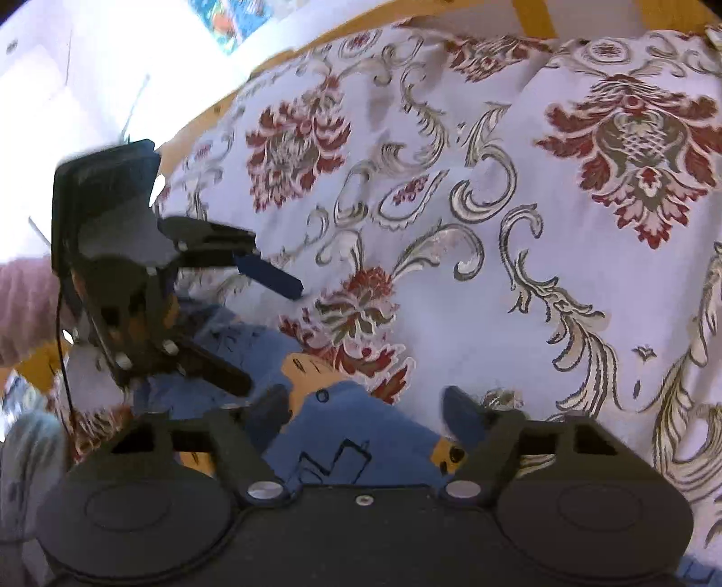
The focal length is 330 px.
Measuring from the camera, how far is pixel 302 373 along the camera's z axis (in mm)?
206

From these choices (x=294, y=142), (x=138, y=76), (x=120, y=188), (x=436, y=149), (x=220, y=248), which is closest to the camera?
(x=120, y=188)

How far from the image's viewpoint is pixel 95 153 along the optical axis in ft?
0.495

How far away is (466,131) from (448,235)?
15.1cm

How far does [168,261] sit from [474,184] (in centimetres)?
23.2

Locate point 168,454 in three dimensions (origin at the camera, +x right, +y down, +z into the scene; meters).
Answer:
(-0.044, 0.032, 0.062)

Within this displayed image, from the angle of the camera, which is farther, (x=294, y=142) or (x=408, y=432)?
(x=294, y=142)

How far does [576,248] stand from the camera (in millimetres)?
191

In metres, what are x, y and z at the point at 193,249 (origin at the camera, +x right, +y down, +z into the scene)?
(-0.129, -0.047, 0.228)

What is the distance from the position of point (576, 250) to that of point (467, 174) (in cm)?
10.6

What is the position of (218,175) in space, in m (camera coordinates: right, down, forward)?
(-0.199, -0.183, 0.401)

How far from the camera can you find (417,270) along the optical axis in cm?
26.2

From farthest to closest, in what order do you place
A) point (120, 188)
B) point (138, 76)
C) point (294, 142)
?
point (138, 76) → point (294, 142) → point (120, 188)

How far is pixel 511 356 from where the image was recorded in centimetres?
17.5

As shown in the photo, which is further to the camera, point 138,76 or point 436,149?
point 138,76

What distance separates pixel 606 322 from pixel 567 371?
0.131 feet

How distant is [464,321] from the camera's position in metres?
0.214

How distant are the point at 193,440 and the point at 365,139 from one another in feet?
1.160

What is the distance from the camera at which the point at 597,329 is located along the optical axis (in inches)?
6.02

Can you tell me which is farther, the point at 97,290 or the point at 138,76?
the point at 138,76

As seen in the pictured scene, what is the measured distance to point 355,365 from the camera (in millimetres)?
235

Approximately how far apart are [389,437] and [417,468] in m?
0.022

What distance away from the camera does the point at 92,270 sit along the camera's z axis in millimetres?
163
